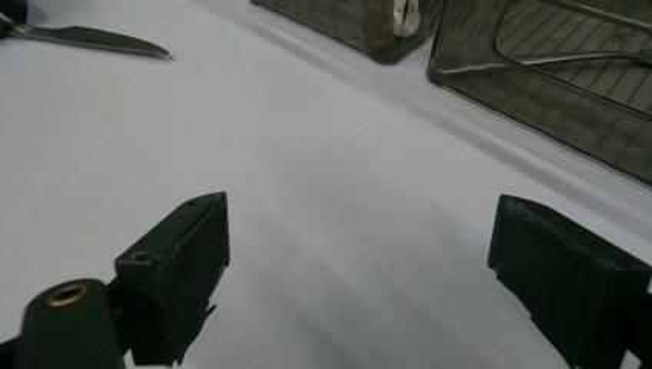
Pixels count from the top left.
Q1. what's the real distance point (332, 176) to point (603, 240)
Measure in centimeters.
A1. Roughly 11.1 centimeters.

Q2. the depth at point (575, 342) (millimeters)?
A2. Roughly 66 millimeters.

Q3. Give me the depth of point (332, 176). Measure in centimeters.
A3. Roughly 16.3 centimeters.

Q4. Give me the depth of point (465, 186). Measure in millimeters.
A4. Roughly 157 millimeters.

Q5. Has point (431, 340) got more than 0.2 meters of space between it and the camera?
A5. No.

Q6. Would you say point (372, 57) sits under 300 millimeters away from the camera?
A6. Yes.

